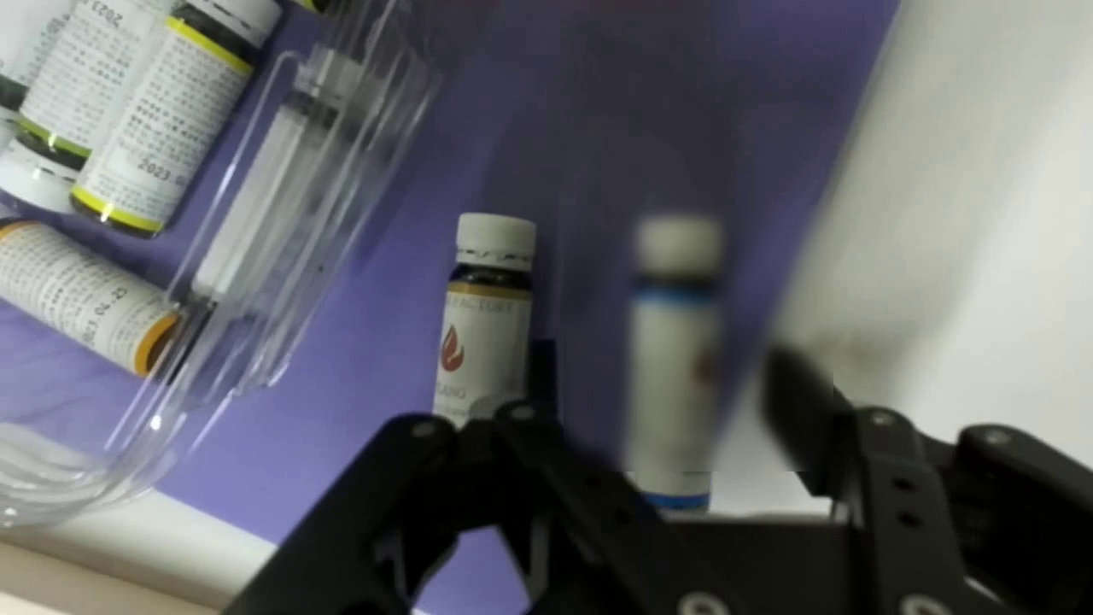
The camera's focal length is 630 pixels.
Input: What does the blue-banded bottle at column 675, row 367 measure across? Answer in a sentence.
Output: The width across the blue-banded bottle at column 675, row 367 works out to 0.023 meters.
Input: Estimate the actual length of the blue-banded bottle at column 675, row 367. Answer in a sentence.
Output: At its longest, the blue-banded bottle at column 675, row 367 measures roughly 0.075 meters.
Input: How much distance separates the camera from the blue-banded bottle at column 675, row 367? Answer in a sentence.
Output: In this image, the depth of the blue-banded bottle at column 675, row 367 is roughly 0.158 meters.
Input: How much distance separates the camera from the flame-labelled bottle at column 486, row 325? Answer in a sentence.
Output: The camera sees the flame-labelled bottle at column 486, row 325 at a depth of 0.162 meters.
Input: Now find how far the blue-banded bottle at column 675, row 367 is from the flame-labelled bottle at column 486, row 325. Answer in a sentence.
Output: The flame-labelled bottle at column 486, row 325 and the blue-banded bottle at column 675, row 367 sit about 0.049 meters from each other.
